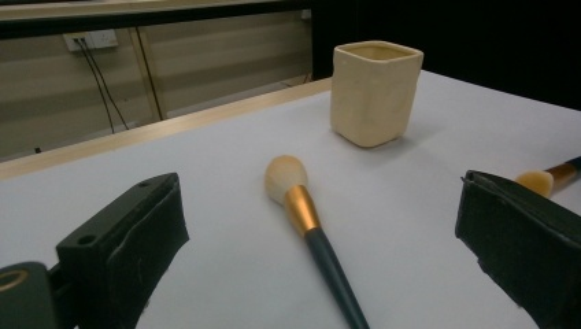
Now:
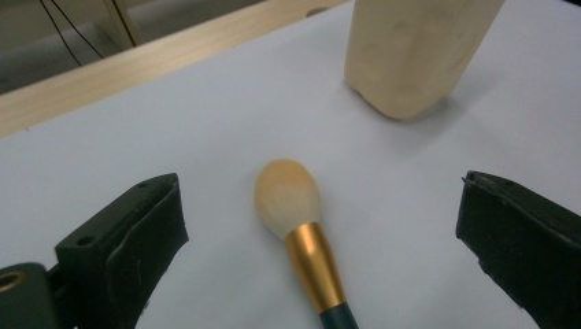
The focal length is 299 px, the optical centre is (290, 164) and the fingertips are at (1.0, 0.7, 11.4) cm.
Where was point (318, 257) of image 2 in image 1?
[303, 202]
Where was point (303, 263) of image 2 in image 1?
[292, 208]
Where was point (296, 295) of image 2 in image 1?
[288, 235]
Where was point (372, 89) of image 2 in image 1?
[347, 128]
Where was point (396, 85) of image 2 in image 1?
[361, 120]
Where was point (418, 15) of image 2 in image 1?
[366, 75]
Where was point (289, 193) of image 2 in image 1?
[287, 169]
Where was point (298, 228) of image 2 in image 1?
[291, 187]
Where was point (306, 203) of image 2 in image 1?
[297, 175]
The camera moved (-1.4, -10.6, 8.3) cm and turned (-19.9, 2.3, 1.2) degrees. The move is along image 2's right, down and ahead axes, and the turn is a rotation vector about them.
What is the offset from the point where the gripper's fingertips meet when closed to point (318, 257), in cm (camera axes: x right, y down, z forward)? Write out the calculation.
Same point in image 1: (303, 202)
Lens distortion: small
Without the rotation = (303, 202) rotated by (19.9, -2.3, -1.2) degrees = (291, 97)
Disparity in y = 97 − 257 = -160 px
Pixels from centre = 97 − 164 = -67 px
Depth = (focal length × move down − pixels from centre × move ahead) / disparity = (299 × (-10.6) − (-67) × 8.3) / (-160) = (-3169.4 − (-556.1)) / (-160) = -2613.3 / (-160) = 16.3 cm
Right of the camera = (x − centre x) × depth / focal length = (318 − 290) × 16.3 / 299 = 1.5 cm
Down from the camera = (y − centre y) × depth / focal length = (257 − 164) × 16.3 / 299 = 5.1 cm
Offset = (right, down, depth) − fingertips = (1.5, 5.1, 16.3) − (1.0, 0.7, 11.4) = (0.5, 4.4, 4.9) cm
Between the fingers? no
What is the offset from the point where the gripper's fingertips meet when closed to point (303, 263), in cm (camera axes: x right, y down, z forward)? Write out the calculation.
Same point in image 1: (292, 208)
Lens distortion: small
Without the rotation = (292, 208) rotated by (19.9, -2.3, -1.2) degrees = (280, 103)
Disparity in y = 103 − 263 = -160 px
Pixels from centre = 103 − 164 = -61 px
Depth = (focal length × move down − pixels from centre × move ahead) / disparity = (299 × (-10.6) − (-61) × 8.3) / (-160) = (-3169.4 − (-506.3)) / (-160) = -2663.1 / (-160) = 16.6 cm
Right of the camera = (x − centre x) × depth / focal length = (303 − 290) × 16.6 / 299 = 0.7 cm
Down from the camera = (y − centre y) × depth / focal length = (263 − 164) × 16.6 / 299 = 5.5 cm
Offset = (right, down, depth) − fingertips = (0.7, 5.5, 16.6) − (1.0, 0.7, 11.4) = (-0.3, 4.8, 5.2) cm
Between the fingers? no
